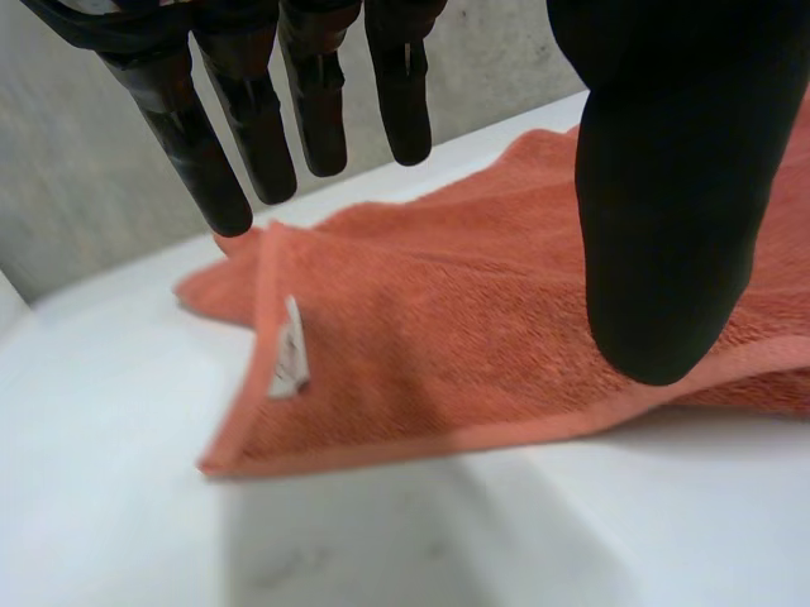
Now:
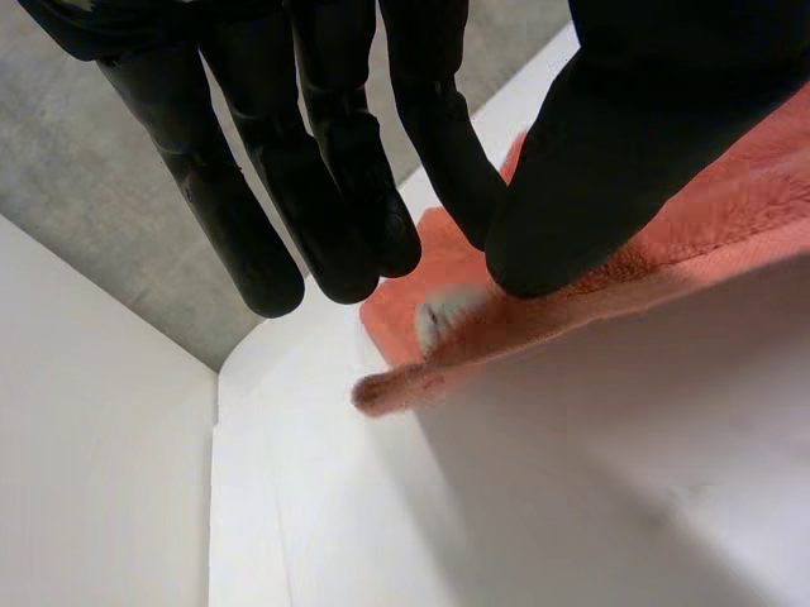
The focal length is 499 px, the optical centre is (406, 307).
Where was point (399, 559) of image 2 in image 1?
[23, 548]
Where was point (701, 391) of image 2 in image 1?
[396, 455]
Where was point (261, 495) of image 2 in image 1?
out of view
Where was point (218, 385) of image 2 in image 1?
[20, 319]
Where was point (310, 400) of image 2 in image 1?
[82, 358]
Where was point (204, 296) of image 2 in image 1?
[49, 223]
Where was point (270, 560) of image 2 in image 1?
out of view
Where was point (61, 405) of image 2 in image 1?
out of view
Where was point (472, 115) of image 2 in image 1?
hidden
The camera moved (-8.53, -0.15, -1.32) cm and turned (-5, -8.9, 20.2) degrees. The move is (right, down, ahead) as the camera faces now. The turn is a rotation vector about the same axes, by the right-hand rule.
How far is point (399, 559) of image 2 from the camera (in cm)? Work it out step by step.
In image 1: (23, 548)
Lens distortion: small
Corrected for the turn = (23, 548) rotated by (5, 8.9, -20.2) degrees = (228, 569)
Disparity in x = 228 − 399 = -171 px
Pixels from centre = 228 − 406 = -178 px
Depth = (focal length × move right − pixels from centre × move ahead) ÷ disparity = (499 × (-8.53) − (-178) × (-1.32)) ÷ (-171) = (-4256.47 − 234.96) ÷ (-171) = -4491.43 ÷ (-171) = 26.3 cm
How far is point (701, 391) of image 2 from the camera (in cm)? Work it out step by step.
In image 1: (396, 455)
Lens distortion: small
Corrected for the turn = (396, 455) rotated by (5, 8.9, -20.2) degrees = (516, 392)
Disparity in x = 516 − 701 = -185 px
Pixels from centre = 516 − 406 = 110 px
Depth = (focal length × move right − pixels from centre × move ahead) ÷ disparity = (499 × (-8.53) − 110 × (-1.32)) ÷ (-185) = (-4256.47 − (-145.2)) ÷ (-185) = -4111.27 ÷ (-185) = 22.2 cm
